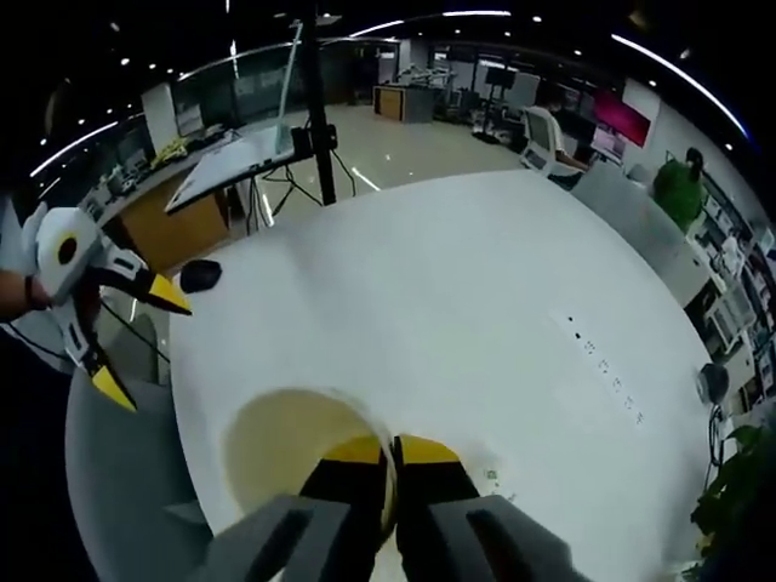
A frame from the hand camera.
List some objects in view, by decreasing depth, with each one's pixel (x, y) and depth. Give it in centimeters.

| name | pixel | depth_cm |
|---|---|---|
| wooden cabinet | [388, 101] | 329.4 |
| black computer mouse | [197, 275] | 36.0 |

